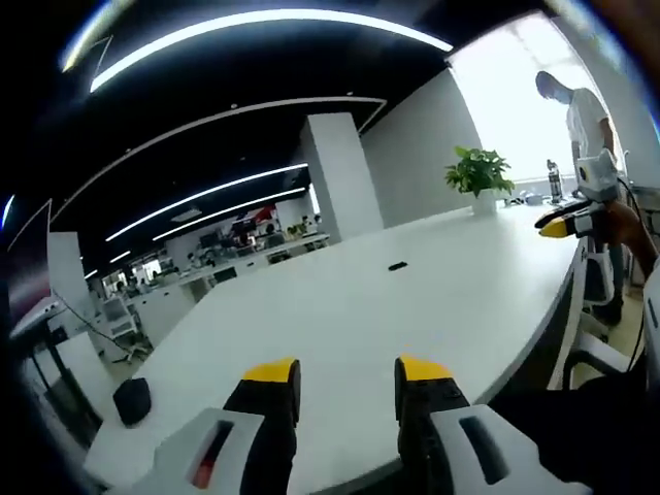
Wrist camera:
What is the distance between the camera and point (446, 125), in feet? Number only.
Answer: 6.8
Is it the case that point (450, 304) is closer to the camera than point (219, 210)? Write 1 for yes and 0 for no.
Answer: 1
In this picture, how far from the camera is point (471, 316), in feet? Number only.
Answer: 0.7
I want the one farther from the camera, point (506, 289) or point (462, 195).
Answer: point (462, 195)
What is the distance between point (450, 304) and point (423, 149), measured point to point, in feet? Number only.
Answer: 9.7
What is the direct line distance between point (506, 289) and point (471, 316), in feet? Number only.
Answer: 0.3
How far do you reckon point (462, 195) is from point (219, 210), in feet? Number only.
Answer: 16.7
